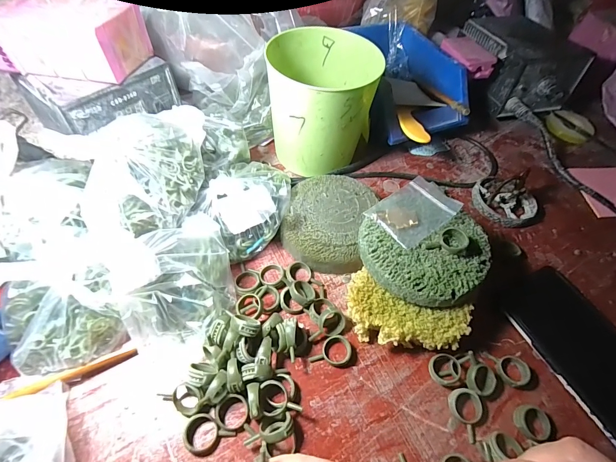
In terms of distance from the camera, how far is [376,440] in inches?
9.50

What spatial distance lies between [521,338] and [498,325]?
20 mm

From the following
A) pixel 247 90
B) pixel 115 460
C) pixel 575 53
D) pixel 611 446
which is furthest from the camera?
pixel 575 53

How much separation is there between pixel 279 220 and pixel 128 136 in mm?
143

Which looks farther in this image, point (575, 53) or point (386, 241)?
point (575, 53)

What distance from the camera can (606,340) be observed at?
0.29 metres

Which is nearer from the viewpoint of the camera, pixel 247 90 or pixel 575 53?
pixel 247 90

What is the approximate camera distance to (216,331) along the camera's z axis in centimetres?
25.7

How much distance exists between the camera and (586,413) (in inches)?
10.24

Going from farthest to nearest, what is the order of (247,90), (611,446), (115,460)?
(247,90), (611,446), (115,460)

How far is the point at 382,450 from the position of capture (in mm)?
238

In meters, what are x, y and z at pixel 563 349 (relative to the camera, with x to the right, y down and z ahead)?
(0.214, 0.099, 0.278)

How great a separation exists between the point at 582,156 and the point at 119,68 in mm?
564

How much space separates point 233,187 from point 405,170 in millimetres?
217

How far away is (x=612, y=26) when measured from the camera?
48.7cm

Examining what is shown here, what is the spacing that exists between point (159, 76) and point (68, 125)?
0.10 metres

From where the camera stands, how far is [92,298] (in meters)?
0.24

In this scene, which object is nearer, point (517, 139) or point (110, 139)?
point (110, 139)

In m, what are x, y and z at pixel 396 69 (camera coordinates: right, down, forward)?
(0.128, -0.233, 0.478)

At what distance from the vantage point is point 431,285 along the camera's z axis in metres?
0.25

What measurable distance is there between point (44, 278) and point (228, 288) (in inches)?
5.25

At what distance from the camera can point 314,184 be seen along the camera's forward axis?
33.7 cm

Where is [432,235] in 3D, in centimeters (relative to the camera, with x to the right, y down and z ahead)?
(10.2, 0.4, 27.1)
